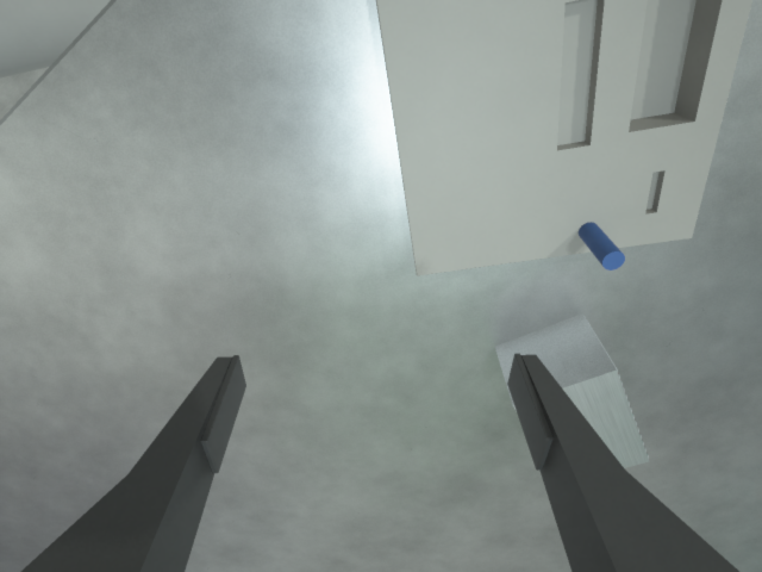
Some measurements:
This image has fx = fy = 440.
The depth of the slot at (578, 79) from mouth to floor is 0.7 cm.
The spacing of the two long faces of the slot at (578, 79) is 1.4 cm.
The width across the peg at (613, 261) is 1.0 cm.
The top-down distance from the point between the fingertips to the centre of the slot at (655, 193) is 13.0 cm.
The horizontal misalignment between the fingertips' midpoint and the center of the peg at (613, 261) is 10.4 cm.
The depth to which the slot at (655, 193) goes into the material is 0.5 cm.
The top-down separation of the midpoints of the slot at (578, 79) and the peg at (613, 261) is 7.2 cm.
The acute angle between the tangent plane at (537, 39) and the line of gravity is 90 degrees.
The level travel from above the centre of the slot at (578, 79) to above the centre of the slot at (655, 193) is 6.8 cm.
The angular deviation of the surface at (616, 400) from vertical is 90 degrees.
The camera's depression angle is 56 degrees.
